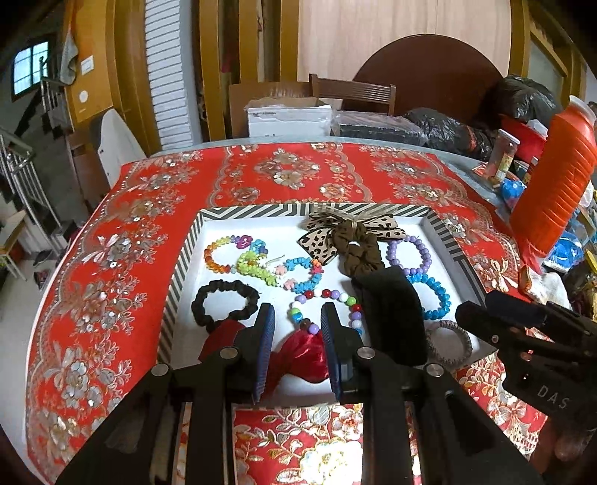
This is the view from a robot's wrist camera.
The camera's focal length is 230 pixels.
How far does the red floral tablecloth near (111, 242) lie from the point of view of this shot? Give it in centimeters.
28.5 cm
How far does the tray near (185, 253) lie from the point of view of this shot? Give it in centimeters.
22.9 cm
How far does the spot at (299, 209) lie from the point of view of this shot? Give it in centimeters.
28.9 cm
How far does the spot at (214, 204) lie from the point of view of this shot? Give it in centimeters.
34.9 cm
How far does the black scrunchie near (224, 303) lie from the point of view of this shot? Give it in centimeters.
22.3 cm
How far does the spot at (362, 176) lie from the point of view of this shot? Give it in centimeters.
42.6 cm
